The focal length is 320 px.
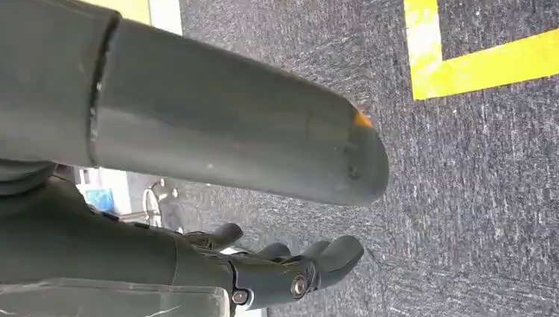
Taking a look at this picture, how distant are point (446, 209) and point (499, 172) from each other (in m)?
0.099

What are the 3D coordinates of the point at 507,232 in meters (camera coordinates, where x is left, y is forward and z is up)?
(-0.330, 0.466, -0.107)

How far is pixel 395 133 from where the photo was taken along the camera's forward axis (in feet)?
1.934

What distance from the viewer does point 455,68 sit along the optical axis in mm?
503

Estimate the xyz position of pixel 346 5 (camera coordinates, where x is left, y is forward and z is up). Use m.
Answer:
(-0.132, 0.646, 0.303)

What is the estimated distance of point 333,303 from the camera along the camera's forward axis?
29.39 inches

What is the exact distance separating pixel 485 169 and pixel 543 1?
227 mm

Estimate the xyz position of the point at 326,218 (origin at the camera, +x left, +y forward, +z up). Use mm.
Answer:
(-107, 741, -139)

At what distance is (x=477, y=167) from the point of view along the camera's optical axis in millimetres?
489

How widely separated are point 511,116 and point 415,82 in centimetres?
15.5

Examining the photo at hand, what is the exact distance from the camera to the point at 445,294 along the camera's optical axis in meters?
0.542

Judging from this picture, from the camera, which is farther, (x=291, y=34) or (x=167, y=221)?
(x=167, y=221)

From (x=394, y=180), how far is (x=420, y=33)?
256 mm

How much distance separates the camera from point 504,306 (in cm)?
47.6

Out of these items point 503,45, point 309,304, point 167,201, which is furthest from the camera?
point 167,201

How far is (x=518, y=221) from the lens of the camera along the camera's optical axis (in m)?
0.454

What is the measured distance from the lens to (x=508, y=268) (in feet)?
1.539

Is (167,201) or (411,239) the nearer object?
(411,239)

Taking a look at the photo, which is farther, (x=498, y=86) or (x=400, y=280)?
(x=400, y=280)

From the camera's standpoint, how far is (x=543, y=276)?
438 millimetres

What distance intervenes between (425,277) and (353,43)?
0.458 meters

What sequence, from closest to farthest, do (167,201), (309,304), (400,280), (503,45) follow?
(503,45) < (400,280) < (309,304) < (167,201)

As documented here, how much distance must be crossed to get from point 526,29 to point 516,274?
341 millimetres
